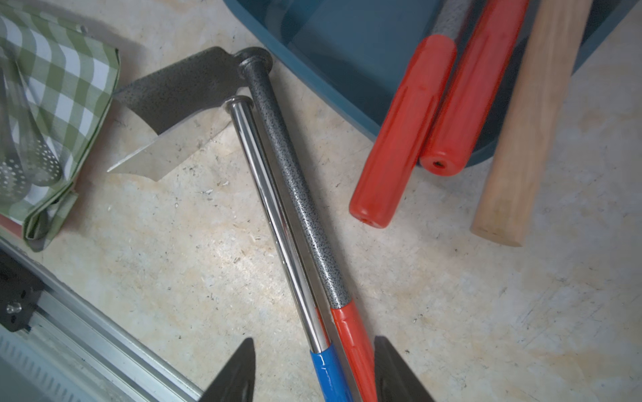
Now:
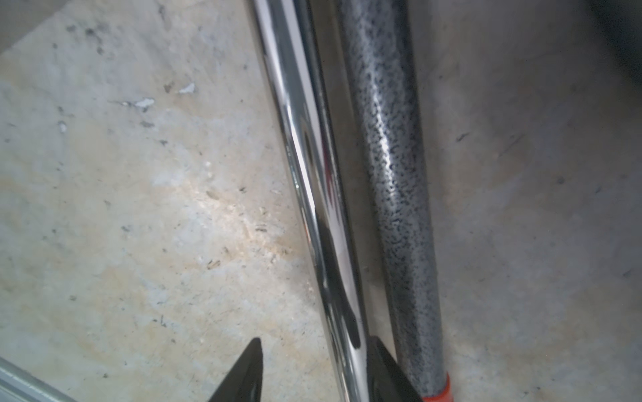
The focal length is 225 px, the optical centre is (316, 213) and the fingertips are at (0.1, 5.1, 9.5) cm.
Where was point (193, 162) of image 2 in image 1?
[228, 212]
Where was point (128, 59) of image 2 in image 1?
[204, 176]
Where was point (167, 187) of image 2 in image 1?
[216, 224]
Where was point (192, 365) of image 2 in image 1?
[226, 323]
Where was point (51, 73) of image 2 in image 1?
[175, 185]
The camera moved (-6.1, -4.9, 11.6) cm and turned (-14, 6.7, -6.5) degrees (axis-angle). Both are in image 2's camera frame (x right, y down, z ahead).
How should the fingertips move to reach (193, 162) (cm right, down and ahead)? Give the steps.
In image 1: (228, 212)
Lens distortion: small, but non-square pixels can throw off triangulation
Estimated depth ≈ 10.6 cm
Right of the camera ≈ -5.8 cm
Down from the camera ≈ -2.2 cm
Offset = (right, down, depth) - fingertips = (-5.8, -2.2, 10.6) - (0.1, 5.1, 9.5) = (-5.9, -7.3, 1.1) cm
Would closing now pinch that exact spot? no
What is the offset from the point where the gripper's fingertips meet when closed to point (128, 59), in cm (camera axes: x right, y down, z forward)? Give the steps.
In image 1: (204, 176)
Lens distortion: small
Without the rotation = (204, 176) rotated by (14, -6.7, 6.5) degrees = (166, 94)
Shift in x = 166 - 128 = 38 px
Pixels from centre = 166 - 316 = -150 px
Depth = (focal length · move right - pixels from centre · move ahead) / shift = (225 · (-6.1) - (-150) · 11.6) / 38 = (-1372.5 - (-1740)) / 38 = 367.5 / 38 = 9.7 cm
Right of the camera ≈ -8.1 cm
Down from the camera ≈ -6.2 cm
Offset = (right, down, depth) - fingertips = (-8.1, -6.2, 9.7) - (0.1, 5.1, 9.5) = (-8.2, -11.3, 0.2) cm
Would closing now pinch that exact spot? no
